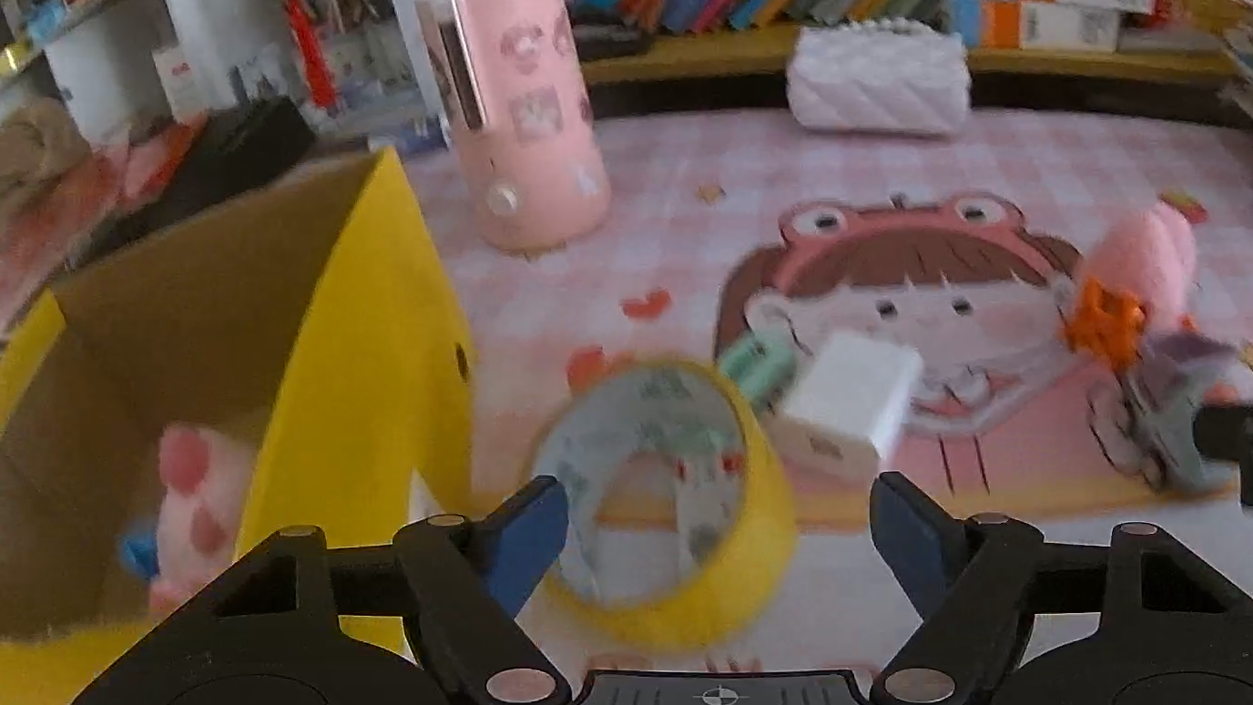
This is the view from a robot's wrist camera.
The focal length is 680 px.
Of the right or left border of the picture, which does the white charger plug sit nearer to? Right.
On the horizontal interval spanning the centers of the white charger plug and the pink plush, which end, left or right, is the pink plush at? Left.
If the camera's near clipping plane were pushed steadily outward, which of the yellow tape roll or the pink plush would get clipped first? The pink plush.
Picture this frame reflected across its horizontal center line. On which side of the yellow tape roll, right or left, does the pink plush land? Left.
